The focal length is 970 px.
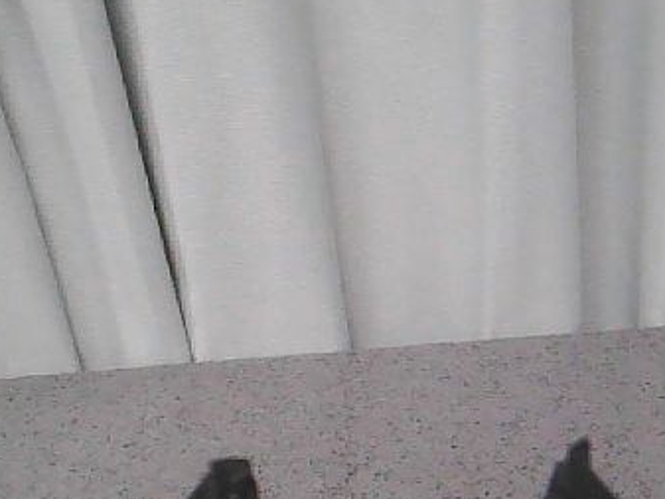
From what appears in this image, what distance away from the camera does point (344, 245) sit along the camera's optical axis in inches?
25.68

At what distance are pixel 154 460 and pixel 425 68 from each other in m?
0.284

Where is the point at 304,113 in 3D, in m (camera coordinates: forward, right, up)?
(0.593, -0.017, 0.083)

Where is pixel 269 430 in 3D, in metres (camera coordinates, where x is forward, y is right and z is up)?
(0.585, -0.037, -0.109)

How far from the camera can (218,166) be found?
1.935ft

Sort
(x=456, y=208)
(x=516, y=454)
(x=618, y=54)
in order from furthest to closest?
(x=456, y=208)
(x=618, y=54)
(x=516, y=454)

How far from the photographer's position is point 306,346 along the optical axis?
0.656 meters

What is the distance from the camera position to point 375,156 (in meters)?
0.630

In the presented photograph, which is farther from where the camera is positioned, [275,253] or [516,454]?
[275,253]

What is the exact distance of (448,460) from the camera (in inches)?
21.50

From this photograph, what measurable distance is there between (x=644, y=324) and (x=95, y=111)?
15.12 inches

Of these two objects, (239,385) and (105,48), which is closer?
(105,48)

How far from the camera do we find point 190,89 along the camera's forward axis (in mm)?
568

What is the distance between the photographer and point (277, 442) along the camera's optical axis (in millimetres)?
574

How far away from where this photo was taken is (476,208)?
0.620 meters

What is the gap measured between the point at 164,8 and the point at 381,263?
8.70 inches

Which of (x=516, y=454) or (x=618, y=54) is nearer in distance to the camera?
(x=516, y=454)

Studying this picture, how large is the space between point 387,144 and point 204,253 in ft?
0.444

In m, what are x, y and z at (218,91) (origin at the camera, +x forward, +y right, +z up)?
(0.569, -0.066, 0.091)

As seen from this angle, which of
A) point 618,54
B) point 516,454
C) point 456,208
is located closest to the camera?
point 516,454

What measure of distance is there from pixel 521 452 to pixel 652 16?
0.267 metres

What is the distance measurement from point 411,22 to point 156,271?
22.2 cm

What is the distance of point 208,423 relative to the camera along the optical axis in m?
0.596
